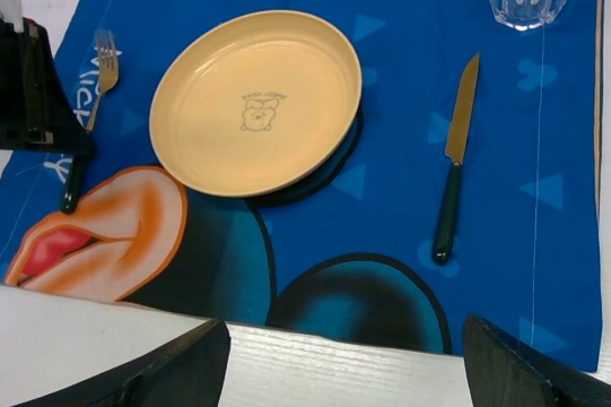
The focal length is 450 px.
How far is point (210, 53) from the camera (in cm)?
43.6
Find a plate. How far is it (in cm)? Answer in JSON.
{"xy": [256, 103], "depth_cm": 42.0}
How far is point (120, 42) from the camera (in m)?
0.491
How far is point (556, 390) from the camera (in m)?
0.084
